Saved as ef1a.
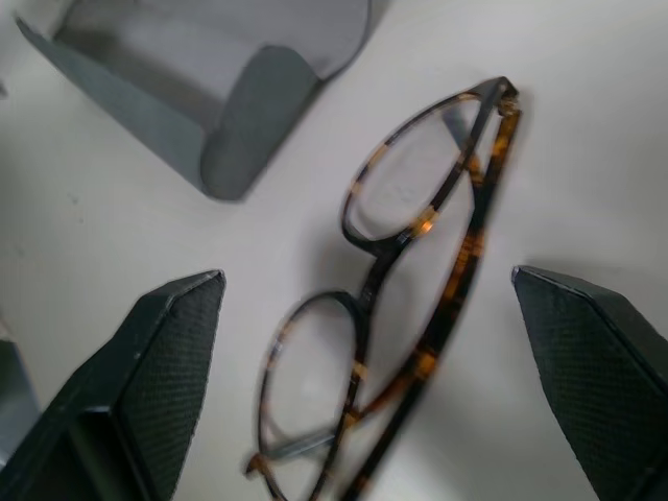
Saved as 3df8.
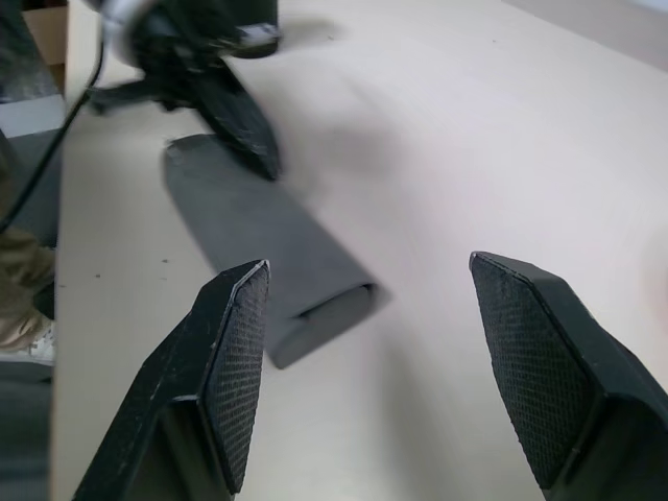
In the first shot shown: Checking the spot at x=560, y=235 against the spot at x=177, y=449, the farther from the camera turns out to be the spot at x=560, y=235.
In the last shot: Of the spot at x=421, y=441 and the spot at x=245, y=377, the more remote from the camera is the spot at x=421, y=441.
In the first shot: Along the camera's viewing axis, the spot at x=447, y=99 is 12.7 cm out.
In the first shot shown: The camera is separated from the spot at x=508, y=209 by 11.1 cm.
